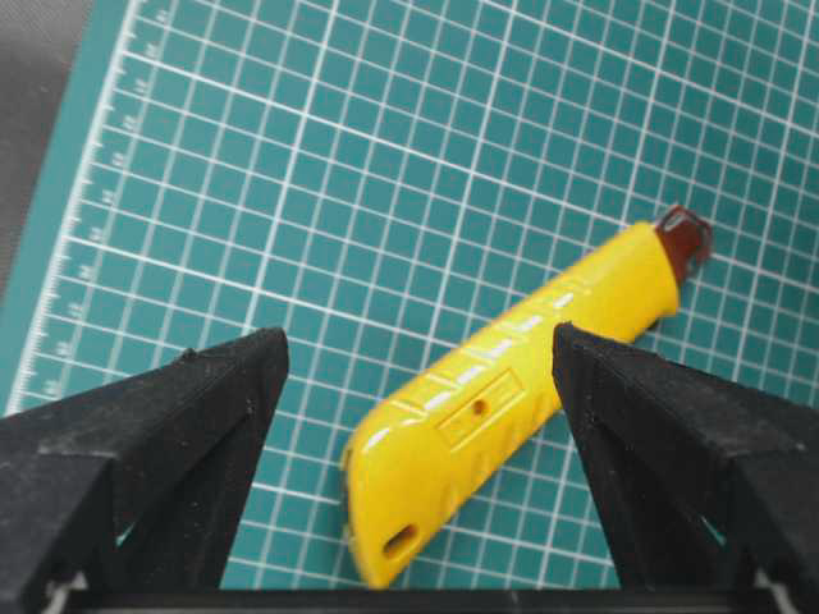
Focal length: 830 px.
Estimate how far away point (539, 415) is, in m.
0.228
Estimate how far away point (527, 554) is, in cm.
24.2
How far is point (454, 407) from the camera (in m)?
0.218
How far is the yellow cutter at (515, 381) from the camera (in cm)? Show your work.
Physical span ≈ 3.1 cm
Edges: (472, 336), (549, 417)
Apparent span = √((549 − 472)² + (417 − 336)²) = 112 px
Distance from the camera = focal length × physical span / apparent span = 830 × 3.1 / 112 = 23.0 cm
